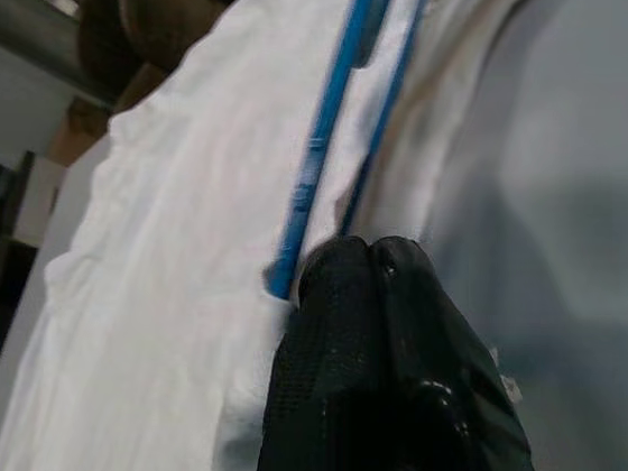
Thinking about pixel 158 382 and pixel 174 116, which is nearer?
pixel 158 382

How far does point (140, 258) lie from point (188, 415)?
16.6 centimetres

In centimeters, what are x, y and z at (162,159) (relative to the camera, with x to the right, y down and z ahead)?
(-13.7, -6.8, 41.0)

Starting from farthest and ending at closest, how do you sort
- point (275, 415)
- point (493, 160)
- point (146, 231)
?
point (146, 231)
point (493, 160)
point (275, 415)

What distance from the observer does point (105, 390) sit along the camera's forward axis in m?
0.33

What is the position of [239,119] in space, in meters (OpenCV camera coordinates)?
(-0.054, -0.083, 0.325)

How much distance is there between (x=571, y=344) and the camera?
0.12 metres

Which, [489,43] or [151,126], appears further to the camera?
[151,126]

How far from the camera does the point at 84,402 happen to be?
0.34 m

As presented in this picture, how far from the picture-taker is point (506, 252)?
14.5 cm

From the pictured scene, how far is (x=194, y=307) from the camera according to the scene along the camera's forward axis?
280mm

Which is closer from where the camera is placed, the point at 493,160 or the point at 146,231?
the point at 493,160

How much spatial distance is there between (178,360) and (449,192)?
188 millimetres

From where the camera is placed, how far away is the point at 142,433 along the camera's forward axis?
270 mm

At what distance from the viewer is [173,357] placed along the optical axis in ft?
0.91

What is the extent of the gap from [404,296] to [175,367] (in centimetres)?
23.4

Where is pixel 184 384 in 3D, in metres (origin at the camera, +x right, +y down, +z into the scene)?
(-0.072, 0.083, 0.257)

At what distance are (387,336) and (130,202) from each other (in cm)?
41.3

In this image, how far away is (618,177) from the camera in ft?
0.41

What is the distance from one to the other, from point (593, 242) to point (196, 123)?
32.4cm

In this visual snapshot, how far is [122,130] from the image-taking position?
0.52m

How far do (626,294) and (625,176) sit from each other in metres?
0.04

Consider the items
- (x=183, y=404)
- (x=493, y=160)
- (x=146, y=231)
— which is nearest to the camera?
(x=493, y=160)
